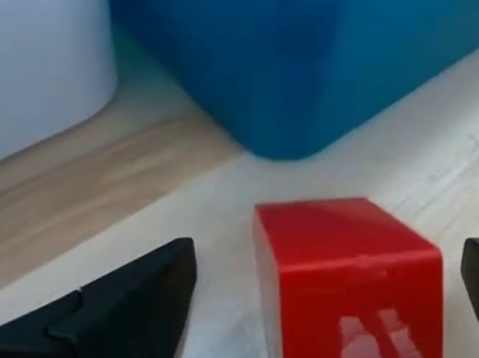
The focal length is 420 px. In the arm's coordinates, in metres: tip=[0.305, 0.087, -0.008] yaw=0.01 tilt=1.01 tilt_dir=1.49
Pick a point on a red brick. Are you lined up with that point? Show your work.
Red brick: at (352, 298)
Spot straight below the gripper: (335, 259)
Error right in the picture ~ -0.003 m
Error up in the picture ~ -0.023 m
Picture right, in the arm's axes = (cos(yaw), sin(yaw)) = (cos(0.01), sin(0.01)) = (1.000, 0.010)
Picture up, in the arm's axes = (-sin(yaw), cos(yaw)) = (-0.010, 1.000)
Move = error right * picture right + error up * picture up = -0.003 * (1.000, 0.010) + (-0.023) * (-0.010, 1.000) = (-0.003, -0.023) m
Goal = tip + move = (0.305, 0.087) + (-0.003, -0.023) = (0.302, 0.064) m
Distance to move = sqrt((-0.003)**2 + (-0.023)**2) = 0.023 m
Lined up (within 0.02 m)? 0.023 >= 0.02, so no
